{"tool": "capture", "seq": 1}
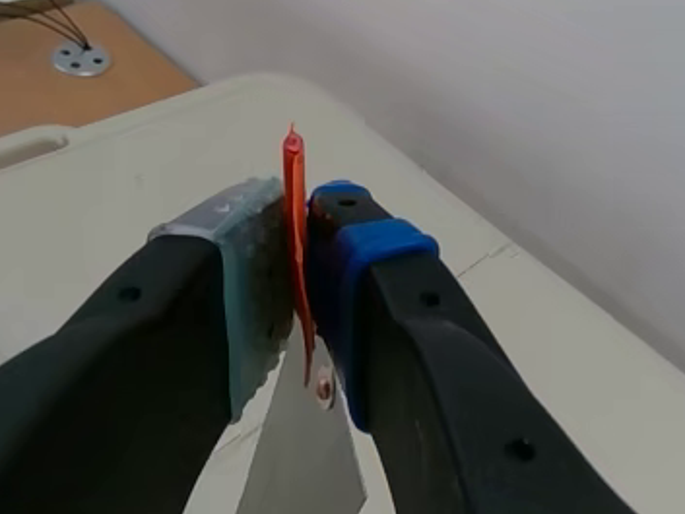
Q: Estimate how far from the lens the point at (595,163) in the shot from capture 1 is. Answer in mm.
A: From the lens, the point at (595,163) in the shot from capture 1 is about 676mm away.
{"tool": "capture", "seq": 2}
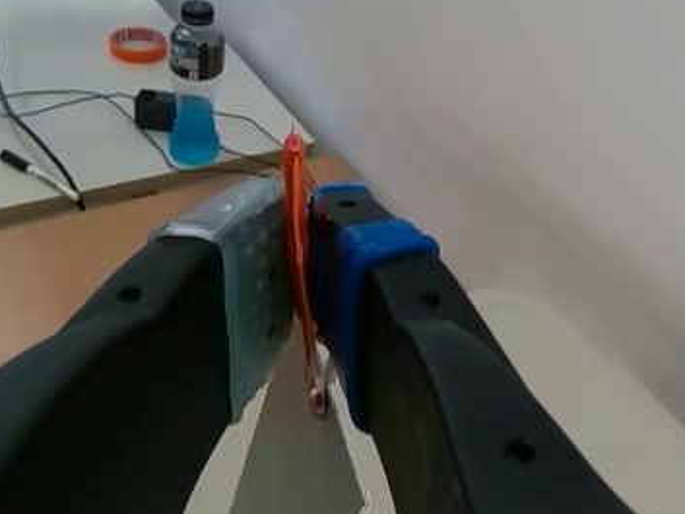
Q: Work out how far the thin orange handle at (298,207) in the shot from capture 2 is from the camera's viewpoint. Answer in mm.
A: The z-distance from the camera to the thin orange handle at (298,207) in the shot from capture 2 is 121mm.
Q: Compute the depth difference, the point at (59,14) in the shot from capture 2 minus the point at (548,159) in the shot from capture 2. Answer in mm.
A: The front-to-back separation from the point at (548,159) in the shot from capture 2 back to the point at (59,14) in the shot from capture 2 is 529mm.
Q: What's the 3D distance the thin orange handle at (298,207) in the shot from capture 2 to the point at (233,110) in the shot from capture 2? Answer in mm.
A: Measured point to point, the thin orange handle at (298,207) in the shot from capture 2 and the point at (233,110) in the shot from capture 2 are 1071mm apart.
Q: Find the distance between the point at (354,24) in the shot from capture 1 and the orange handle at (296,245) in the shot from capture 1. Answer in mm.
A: Between the point at (354,24) in the shot from capture 1 and the orange handle at (296,245) in the shot from capture 1, the distance is 714mm.
